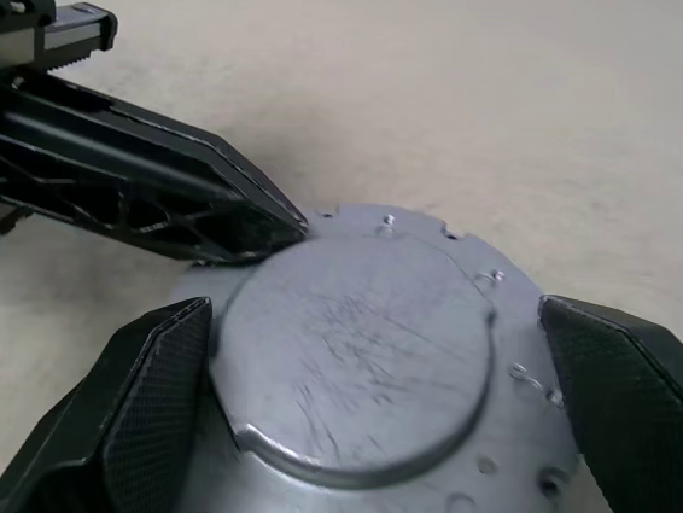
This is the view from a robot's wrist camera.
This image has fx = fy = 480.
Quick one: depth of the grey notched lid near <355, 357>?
0.094 metres
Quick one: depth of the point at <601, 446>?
0.076 metres
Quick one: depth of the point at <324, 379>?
0.090 metres
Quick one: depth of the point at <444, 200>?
0.187 metres
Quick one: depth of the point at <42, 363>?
0.127 metres
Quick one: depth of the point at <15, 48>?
0.105 metres
